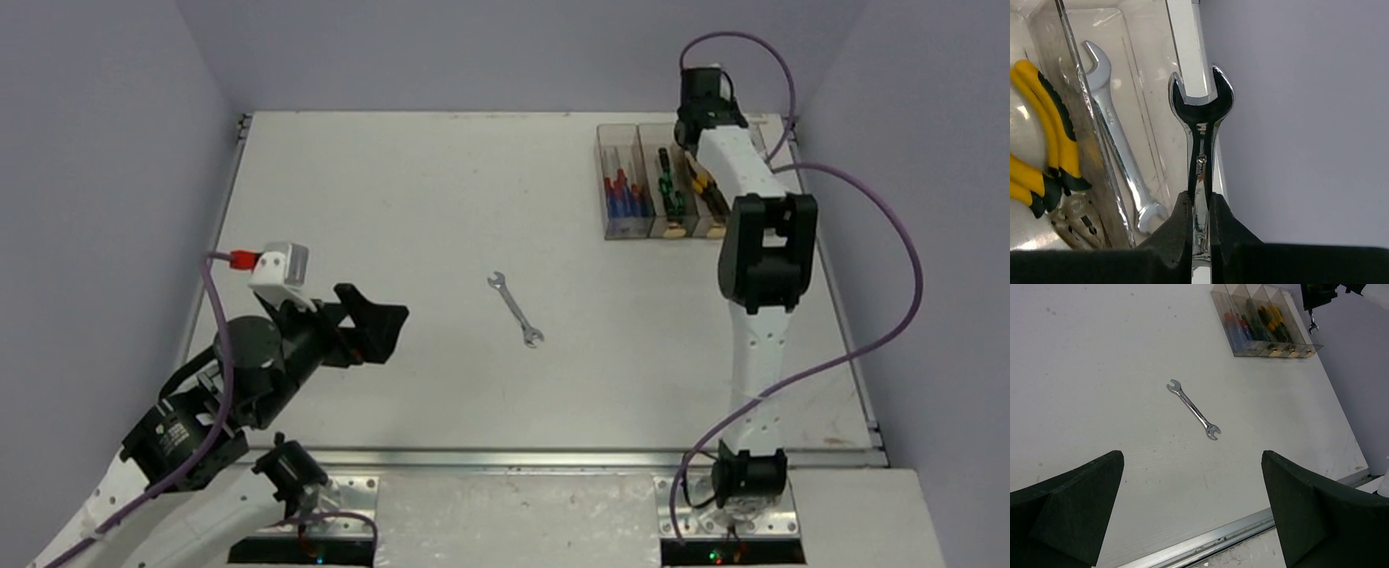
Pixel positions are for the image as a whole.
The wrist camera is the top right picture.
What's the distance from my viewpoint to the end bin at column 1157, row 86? 285 mm
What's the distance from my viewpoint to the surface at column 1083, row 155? 213 mm
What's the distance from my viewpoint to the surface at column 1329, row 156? 307 mm
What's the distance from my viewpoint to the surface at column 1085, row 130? 196 mm
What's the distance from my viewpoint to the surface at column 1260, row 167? 377 mm
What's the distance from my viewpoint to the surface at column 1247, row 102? 364 mm
